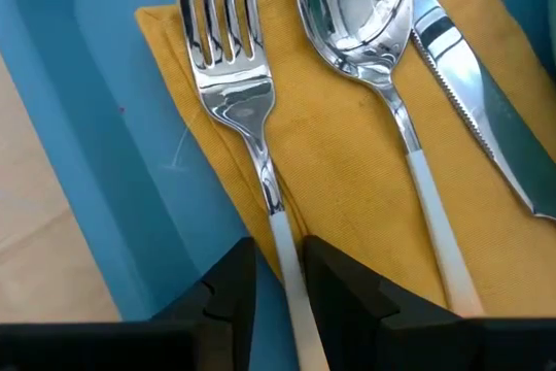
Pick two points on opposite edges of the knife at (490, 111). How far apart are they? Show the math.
Actual span ≈ 1.6 cm
Endpoints: (468, 128), (507, 100)
Span in the image = √((507 − 468)² + (128 − 100)²) = 48 px
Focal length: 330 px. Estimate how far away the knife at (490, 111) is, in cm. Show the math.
Depth = focal length × actual span / span in the image = 330 × 1.6 / 48 = 11.0 cm
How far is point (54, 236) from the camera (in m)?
0.113
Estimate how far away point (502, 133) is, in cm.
10.8
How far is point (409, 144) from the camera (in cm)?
10.7
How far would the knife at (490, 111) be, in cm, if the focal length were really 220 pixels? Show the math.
Depth = focal length × actual span / span in the image = 220 × 1.6 / 48 = 7.3 cm
